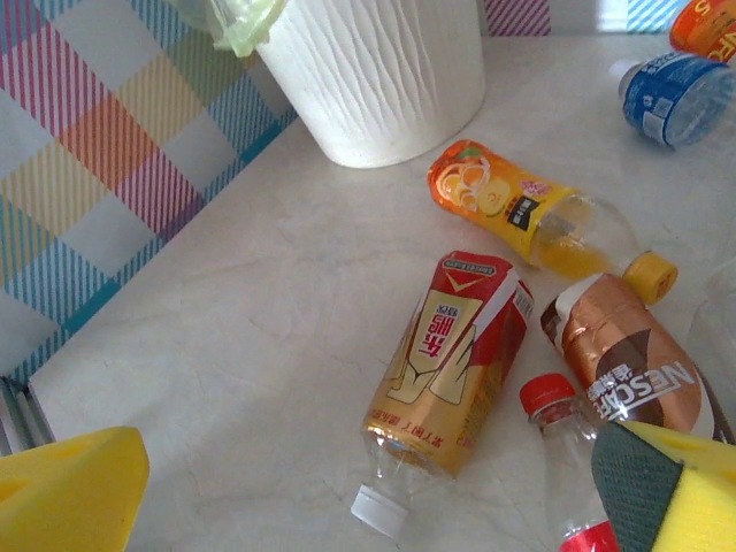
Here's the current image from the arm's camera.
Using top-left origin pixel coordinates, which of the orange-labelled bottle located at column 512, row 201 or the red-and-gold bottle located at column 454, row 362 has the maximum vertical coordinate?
the red-and-gold bottle
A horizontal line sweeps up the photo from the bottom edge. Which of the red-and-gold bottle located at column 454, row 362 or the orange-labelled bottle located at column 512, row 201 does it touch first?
the red-and-gold bottle
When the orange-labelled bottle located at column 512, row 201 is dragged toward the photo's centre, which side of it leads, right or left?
left
